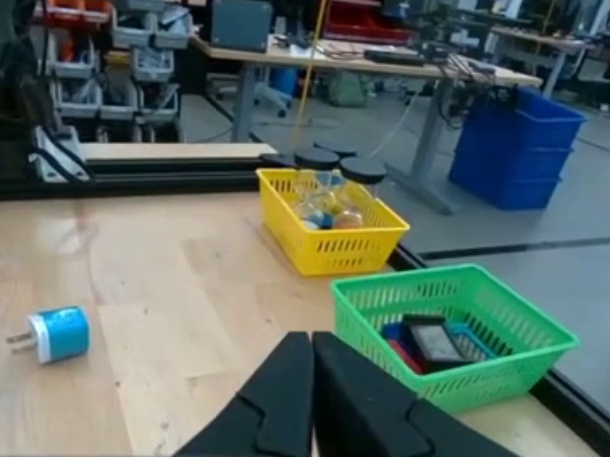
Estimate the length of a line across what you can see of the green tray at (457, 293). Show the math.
Actual span ≈ 14.1 cm
Edge pixels: (372, 275), (529, 389)
Span in pixels = √((529 − 372)² + (389 − 275)²) = 194 px
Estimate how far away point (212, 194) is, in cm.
64.8
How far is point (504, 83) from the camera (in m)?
2.49
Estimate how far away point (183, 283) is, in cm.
47.3
